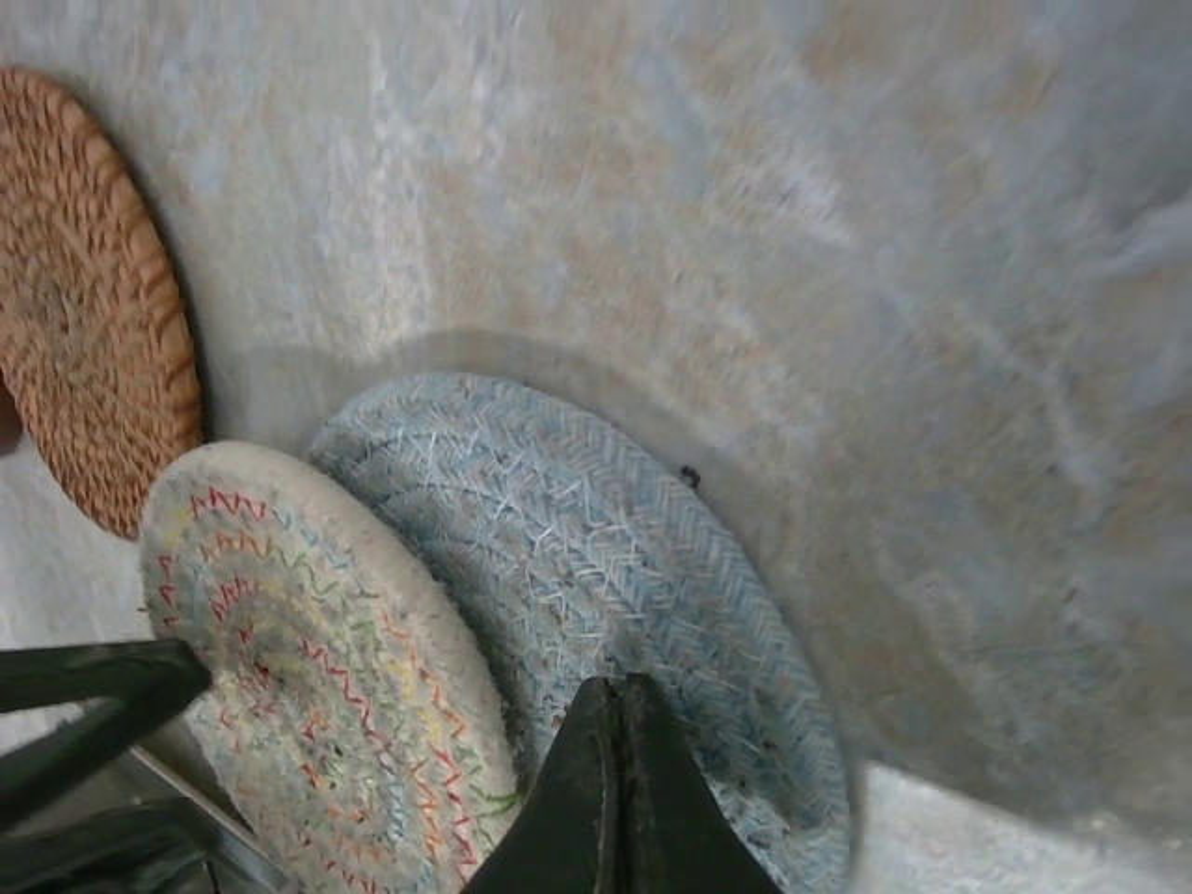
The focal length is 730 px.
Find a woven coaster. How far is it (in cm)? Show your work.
Pixel: (97, 352)
Opposite edges: (57, 84), (122, 536)
Apparent size = √((122 − 57)² + (536 − 84)²) = 457 px
Actual size ≈ 10.2 cm
Depth = focal length × actual size / apparent size = 730 × 10.2 / 457 = 16.3 cm
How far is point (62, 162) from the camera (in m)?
0.145
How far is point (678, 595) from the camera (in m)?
0.086
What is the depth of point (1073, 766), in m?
0.071
